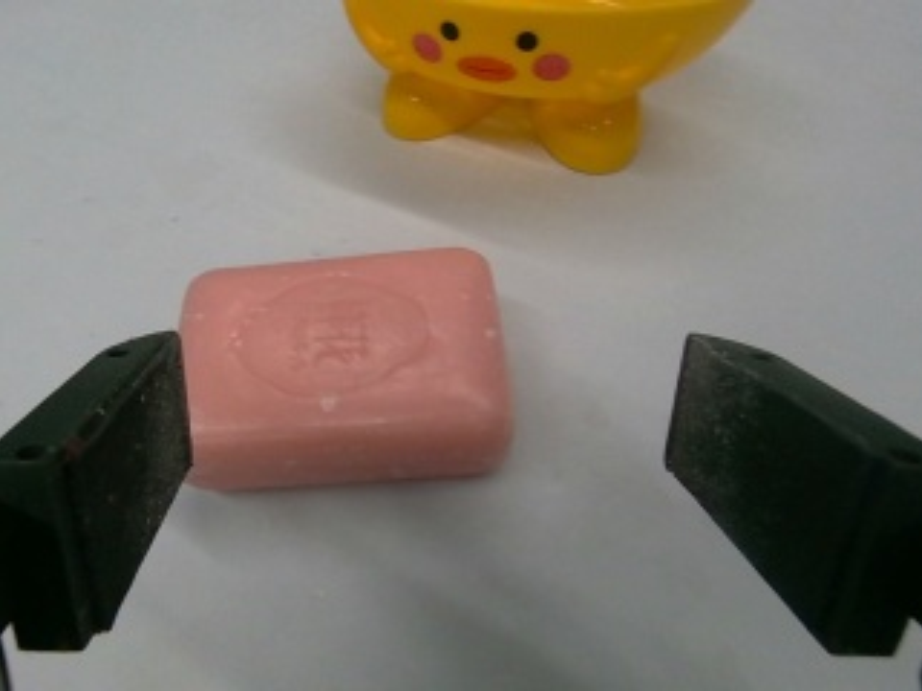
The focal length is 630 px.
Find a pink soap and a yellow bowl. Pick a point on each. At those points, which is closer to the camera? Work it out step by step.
Pink soap: at (350, 369), depth ≈ 13.5 cm
Yellow bowl: at (531, 67), depth ≈ 16.8 cm
Compare the depths: 13.5 < 16.8
Closer: pink soap
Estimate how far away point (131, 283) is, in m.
0.195
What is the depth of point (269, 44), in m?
0.264
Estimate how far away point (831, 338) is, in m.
0.158
